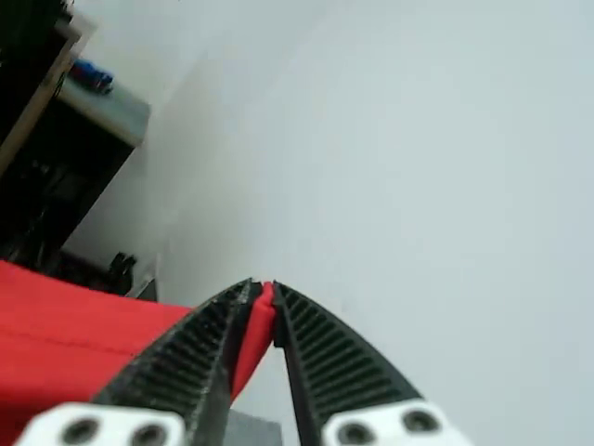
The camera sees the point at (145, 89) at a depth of 129.0 centimetres.
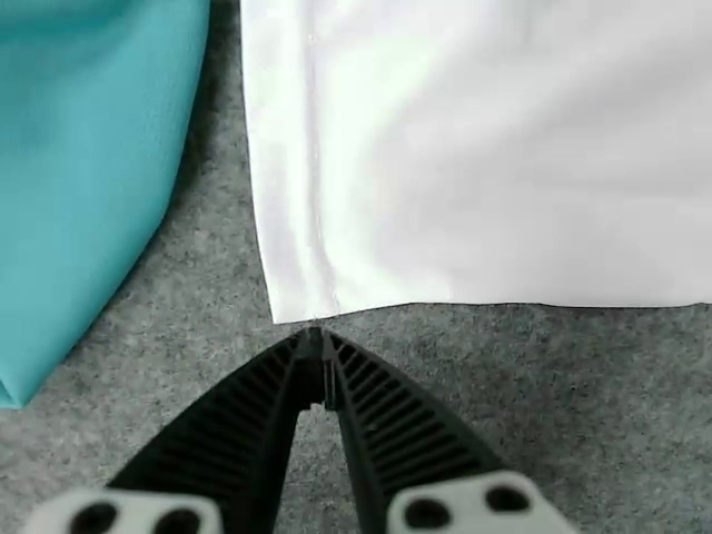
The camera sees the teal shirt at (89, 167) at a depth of 14.7 centimetres.
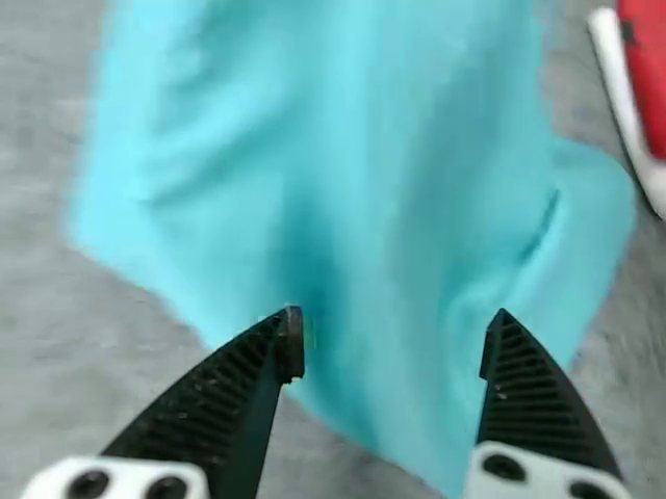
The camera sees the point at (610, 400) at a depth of 24.2 centimetres.
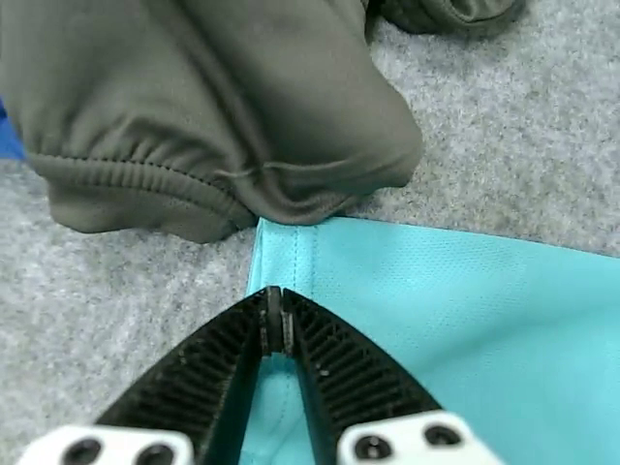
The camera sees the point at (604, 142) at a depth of 17.4 centimetres.
